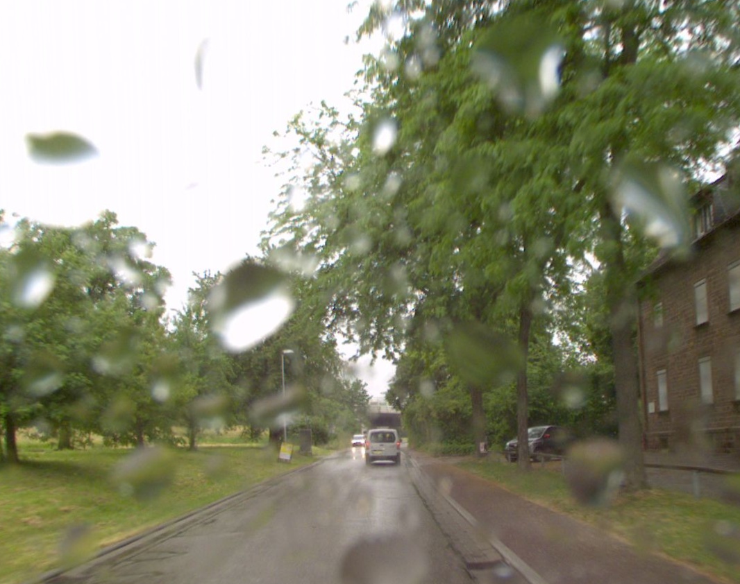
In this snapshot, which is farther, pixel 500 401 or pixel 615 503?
pixel 500 401

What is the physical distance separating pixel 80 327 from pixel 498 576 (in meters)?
12.0

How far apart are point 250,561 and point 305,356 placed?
34.0 meters

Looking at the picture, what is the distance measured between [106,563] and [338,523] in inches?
146

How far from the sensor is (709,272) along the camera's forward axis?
27293 mm

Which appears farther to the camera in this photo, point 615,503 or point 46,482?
point 46,482

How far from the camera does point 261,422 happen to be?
158 feet

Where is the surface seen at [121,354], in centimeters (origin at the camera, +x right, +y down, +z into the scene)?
(-567, 143, 1531)

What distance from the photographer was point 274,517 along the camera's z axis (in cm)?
1174

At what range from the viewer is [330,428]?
77.2m

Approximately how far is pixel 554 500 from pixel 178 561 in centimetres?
714

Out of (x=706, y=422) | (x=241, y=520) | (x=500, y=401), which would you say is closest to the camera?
(x=241, y=520)

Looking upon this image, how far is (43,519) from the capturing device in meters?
10.4

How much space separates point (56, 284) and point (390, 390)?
47.6 metres

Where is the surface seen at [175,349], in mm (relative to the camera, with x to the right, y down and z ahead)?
(-8601, 2562, 29761)

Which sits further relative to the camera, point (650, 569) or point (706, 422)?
point (706, 422)

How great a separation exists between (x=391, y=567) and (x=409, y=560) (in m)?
0.58

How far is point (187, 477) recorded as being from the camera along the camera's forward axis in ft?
64.6

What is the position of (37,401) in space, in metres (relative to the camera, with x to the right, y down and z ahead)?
(-7.26, 2.35, 14.47)

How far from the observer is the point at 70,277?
1611 cm

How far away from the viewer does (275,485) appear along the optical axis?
19.9 metres

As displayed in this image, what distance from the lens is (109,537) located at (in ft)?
32.7

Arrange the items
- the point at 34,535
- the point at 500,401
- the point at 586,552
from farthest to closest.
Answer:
the point at 500,401 > the point at 34,535 > the point at 586,552
